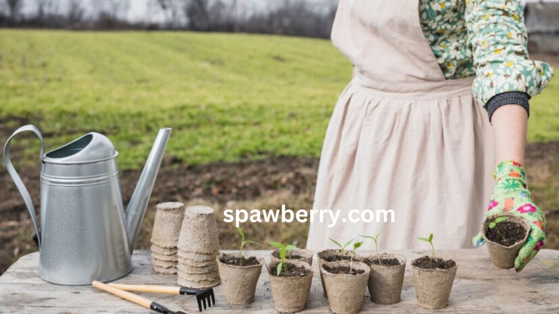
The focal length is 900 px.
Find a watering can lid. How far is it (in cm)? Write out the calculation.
Location: (83, 151)
Opposite edges: (42, 158), (113, 146)
Size in pixels = sqrt((113 - 42)^2 + (158 - 146)^2) = 72 px
Actual size: about 12.7 cm
Depth = focal length * actual size / size in pixels = 900 * 12.7 / 72 = 158.8 cm
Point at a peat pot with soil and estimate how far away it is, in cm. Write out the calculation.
Location: (239, 274)
Opposite edges: (238, 303), (241, 229)
Size in pixels = sqrt((241 - 238)^2 + (303 - 229)^2) = 74 px
Actual size: about 12.4 cm
Depth = focal length * actual size / size in pixels = 900 * 12.4 / 74 = 150.8 cm
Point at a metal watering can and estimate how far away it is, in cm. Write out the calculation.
Location: (87, 209)
Opposite edges: (79, 284), (92, 133)
Size in pixels = sqrt((92 - 79)^2 + (284 - 133)^2) = 152 px
Actual size: about 26.5 cm
Depth = focal length * actual size / size in pixels = 900 * 26.5 / 152 = 156.9 cm
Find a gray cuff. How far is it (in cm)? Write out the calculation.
Location: (508, 100)
Opposite edges: (485, 105), (529, 98)
Size in pixels = sqrt((529 - 485)^2 + (105 - 98)^2) = 45 px
Actual size: about 7.9 cm
Depth = focal length * actual size / size in pixels = 900 * 7.9 / 45 = 158.0 cm
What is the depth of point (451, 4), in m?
1.81
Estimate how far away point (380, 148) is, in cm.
196.4
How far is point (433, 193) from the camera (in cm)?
192.6
